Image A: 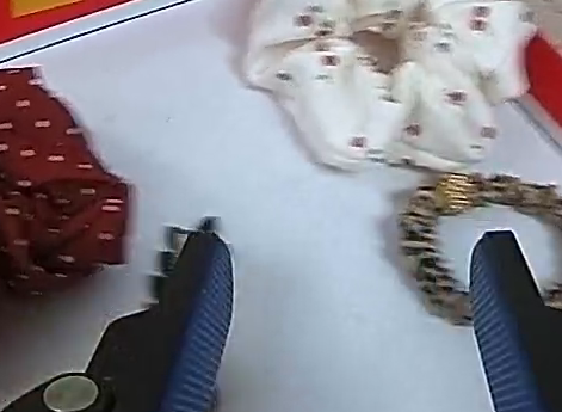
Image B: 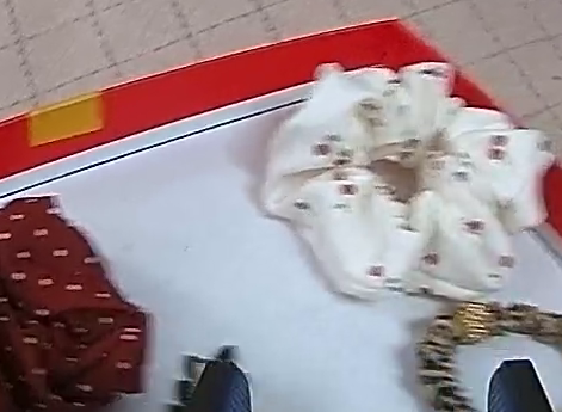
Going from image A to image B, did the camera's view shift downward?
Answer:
no
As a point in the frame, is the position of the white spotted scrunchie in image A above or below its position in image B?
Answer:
above
